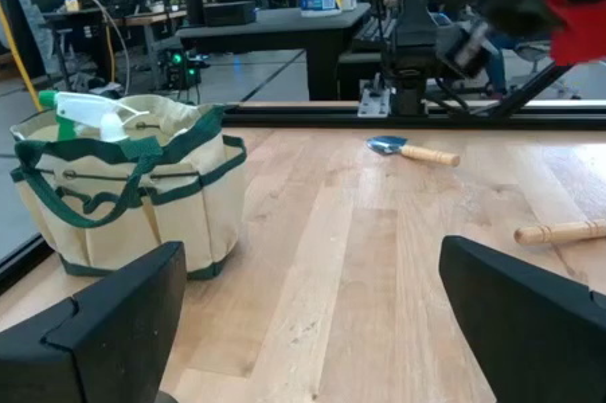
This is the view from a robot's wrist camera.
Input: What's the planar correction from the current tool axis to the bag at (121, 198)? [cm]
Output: 11.8 centimeters left, 6.6 centimeters down
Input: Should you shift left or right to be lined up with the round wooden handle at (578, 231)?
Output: Right
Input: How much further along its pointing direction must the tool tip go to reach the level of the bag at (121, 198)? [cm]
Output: 19.3 centimeters
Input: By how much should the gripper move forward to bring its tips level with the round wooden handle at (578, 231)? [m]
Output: 0.258 meters
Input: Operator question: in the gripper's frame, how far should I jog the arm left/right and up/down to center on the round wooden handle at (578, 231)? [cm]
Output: 27.1 centimeters right, 12.5 centimeters down
